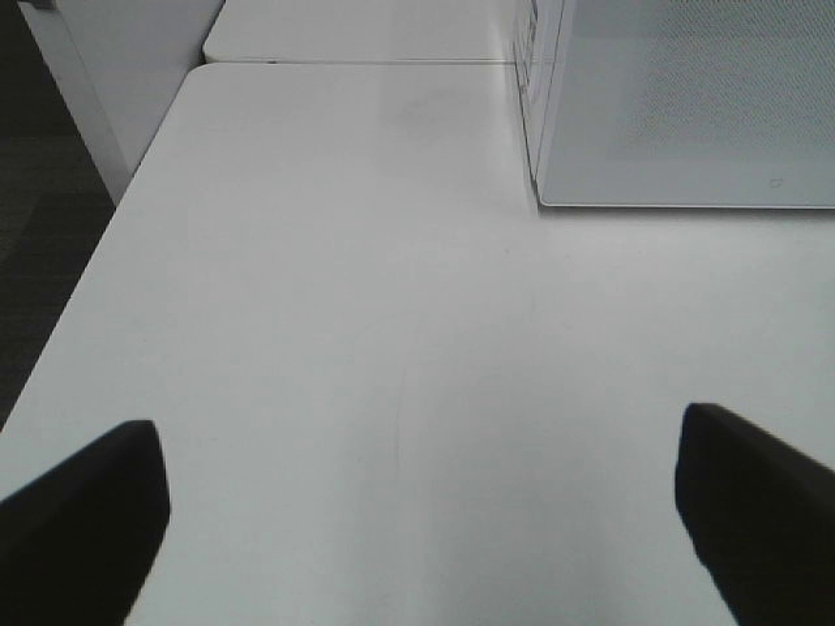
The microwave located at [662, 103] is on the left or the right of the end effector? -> right
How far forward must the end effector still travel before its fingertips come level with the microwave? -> 14.4 inches
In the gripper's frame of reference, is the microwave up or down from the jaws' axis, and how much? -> up by 1.2 inches
